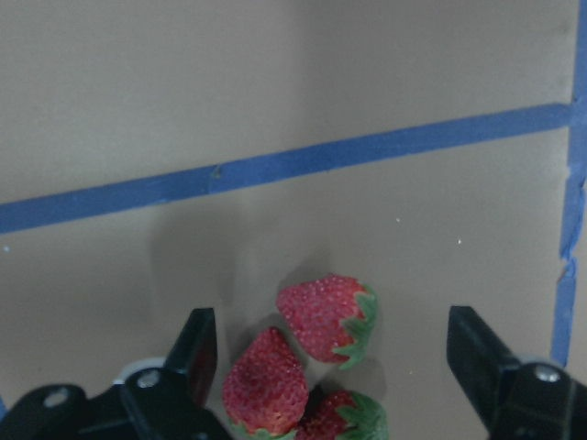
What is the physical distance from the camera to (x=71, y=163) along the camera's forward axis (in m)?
0.136

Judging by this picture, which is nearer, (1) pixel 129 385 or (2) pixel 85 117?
(1) pixel 129 385

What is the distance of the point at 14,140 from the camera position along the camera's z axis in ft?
0.429

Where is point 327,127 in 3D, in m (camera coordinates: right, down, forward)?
(0.009, -0.031, 0.146)

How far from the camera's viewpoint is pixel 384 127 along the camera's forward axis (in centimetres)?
15.0

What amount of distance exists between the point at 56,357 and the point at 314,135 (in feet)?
0.404

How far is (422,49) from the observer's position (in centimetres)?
14.4

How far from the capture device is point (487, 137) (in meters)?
0.158

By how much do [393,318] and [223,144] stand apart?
0.098m

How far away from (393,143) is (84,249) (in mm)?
113

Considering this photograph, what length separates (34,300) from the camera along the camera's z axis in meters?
0.148

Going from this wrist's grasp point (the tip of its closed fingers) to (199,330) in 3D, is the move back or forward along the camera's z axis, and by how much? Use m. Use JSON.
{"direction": "back", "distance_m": 0.029}

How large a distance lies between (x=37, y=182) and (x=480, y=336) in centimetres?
14.3

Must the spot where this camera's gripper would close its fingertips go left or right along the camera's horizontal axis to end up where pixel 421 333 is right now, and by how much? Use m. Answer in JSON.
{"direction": "right", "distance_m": 0.040}

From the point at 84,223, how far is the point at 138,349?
5.3 centimetres

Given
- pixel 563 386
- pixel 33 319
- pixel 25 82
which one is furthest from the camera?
pixel 33 319

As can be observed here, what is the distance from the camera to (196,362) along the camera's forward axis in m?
0.122

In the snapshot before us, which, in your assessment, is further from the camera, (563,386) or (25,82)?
(25,82)

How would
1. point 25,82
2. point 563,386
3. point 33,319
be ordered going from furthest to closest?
point 33,319
point 25,82
point 563,386

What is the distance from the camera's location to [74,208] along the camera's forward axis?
140 mm

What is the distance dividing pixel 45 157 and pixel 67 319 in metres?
0.058

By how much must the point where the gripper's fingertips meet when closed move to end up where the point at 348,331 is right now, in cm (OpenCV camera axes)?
(0.5, -0.1, -1.7)

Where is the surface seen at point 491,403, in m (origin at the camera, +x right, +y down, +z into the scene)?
(0.050, 0.049, 0.112)

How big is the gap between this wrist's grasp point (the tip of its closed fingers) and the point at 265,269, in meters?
0.032

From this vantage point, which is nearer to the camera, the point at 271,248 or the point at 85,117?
the point at 85,117

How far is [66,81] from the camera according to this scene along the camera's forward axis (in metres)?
0.128

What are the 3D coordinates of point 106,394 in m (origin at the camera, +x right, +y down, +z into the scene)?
(-0.047, 0.043, 0.104)
